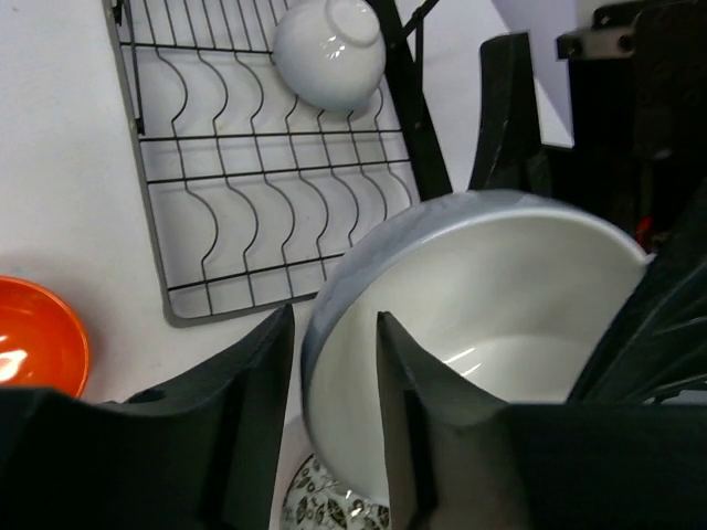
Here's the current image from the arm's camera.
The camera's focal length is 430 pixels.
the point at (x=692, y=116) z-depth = 13.5 centimeters
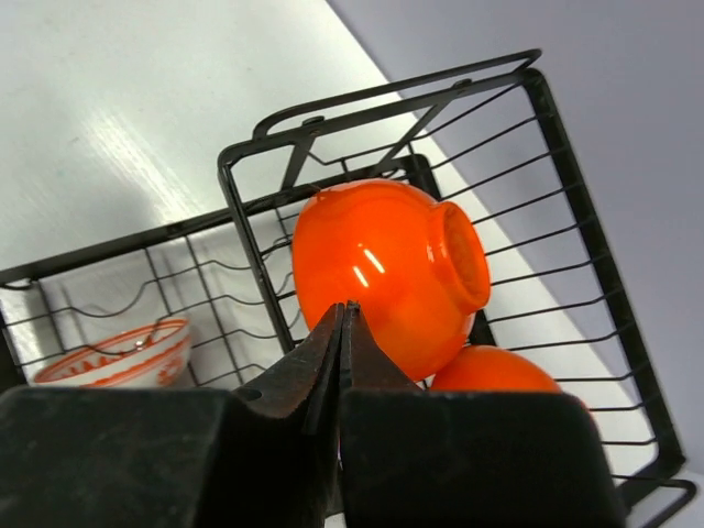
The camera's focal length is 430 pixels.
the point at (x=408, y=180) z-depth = 46.6 centimeters
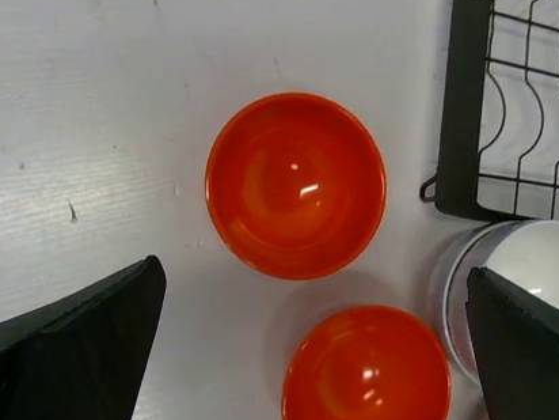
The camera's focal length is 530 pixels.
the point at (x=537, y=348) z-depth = 9.3 centimeters
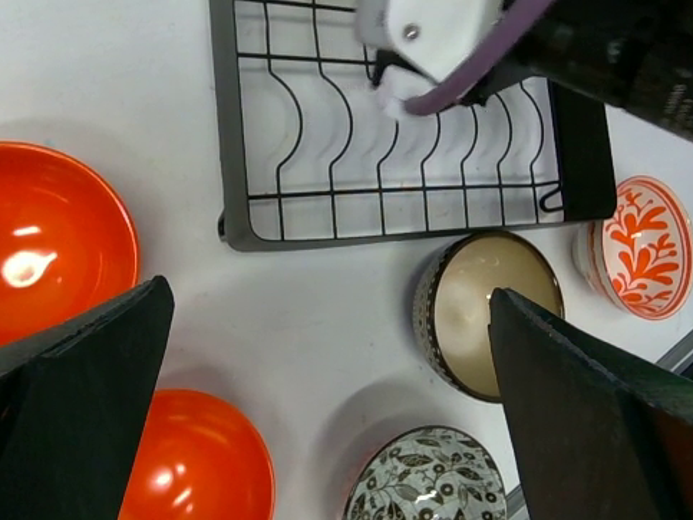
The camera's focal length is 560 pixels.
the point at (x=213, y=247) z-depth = 34.9 centimeters
